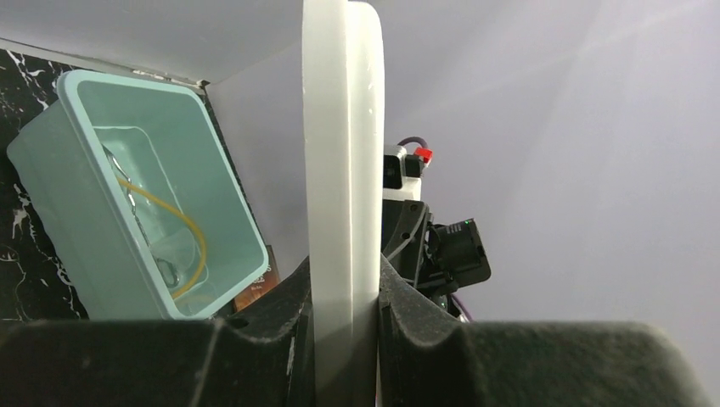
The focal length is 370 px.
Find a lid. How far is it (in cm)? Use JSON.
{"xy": [340, 127], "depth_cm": 7.8}
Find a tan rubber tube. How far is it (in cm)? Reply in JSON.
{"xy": [202, 249], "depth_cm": 57.8}
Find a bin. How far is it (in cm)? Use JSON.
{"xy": [52, 162], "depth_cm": 37.9}
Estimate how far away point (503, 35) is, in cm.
69.9
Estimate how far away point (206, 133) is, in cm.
54.1
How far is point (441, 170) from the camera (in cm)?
76.1
